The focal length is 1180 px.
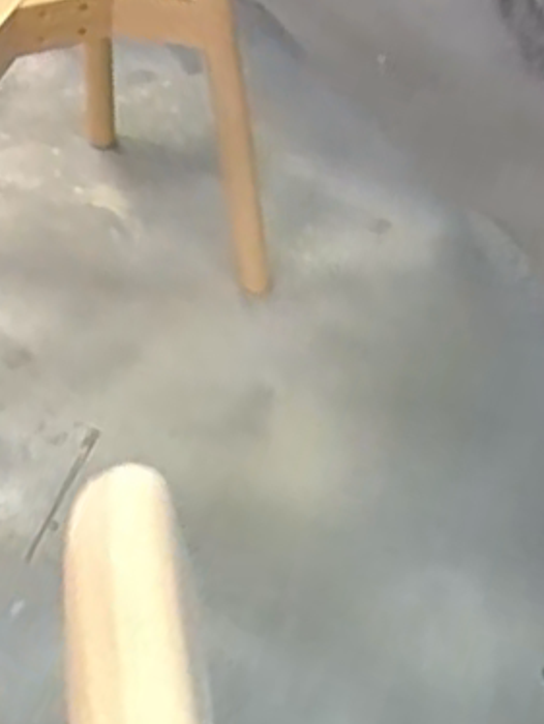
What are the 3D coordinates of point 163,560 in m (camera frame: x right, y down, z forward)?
(-0.025, 0.045, 0.277)

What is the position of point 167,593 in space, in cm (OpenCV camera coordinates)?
(-2.4, 5.1, 27.2)

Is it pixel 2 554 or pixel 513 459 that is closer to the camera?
pixel 2 554

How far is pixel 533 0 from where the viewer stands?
2687 millimetres

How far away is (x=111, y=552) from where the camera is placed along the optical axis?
27.4 cm

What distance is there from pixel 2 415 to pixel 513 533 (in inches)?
21.52

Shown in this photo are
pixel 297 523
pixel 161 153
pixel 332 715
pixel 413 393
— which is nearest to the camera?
pixel 332 715

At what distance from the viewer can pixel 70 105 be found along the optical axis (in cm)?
159.8

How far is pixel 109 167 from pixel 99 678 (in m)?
1.368

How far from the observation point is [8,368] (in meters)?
1.312

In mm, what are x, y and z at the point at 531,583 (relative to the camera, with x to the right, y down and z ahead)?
(251, 213, 1224)

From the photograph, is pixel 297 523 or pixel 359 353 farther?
pixel 359 353

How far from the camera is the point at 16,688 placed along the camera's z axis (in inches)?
40.29

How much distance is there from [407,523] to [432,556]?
45mm

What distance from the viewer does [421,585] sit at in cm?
117.7

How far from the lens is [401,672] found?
1.099m

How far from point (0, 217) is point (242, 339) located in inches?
14.62

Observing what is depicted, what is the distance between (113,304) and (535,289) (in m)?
0.571

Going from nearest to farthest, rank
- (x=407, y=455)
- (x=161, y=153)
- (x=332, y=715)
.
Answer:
(x=332, y=715) < (x=407, y=455) < (x=161, y=153)

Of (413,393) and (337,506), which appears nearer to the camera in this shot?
(337,506)

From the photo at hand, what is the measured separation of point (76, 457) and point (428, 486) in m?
0.371

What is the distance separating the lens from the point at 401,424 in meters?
1.352

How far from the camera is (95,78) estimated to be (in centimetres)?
156.3
